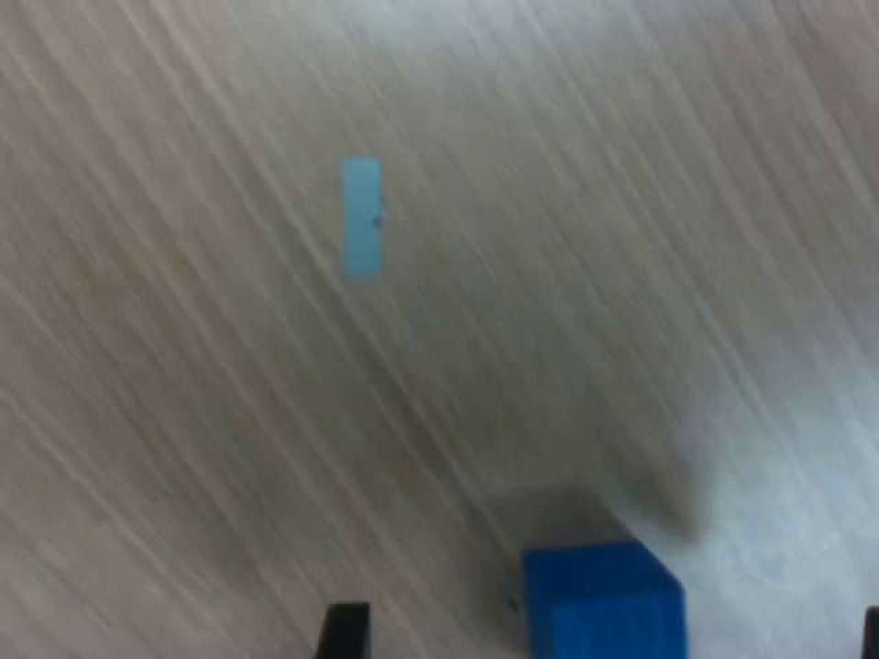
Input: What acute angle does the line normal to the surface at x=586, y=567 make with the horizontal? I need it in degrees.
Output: 1
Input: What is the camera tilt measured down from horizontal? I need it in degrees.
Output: 82
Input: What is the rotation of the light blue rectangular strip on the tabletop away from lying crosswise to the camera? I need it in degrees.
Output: 89
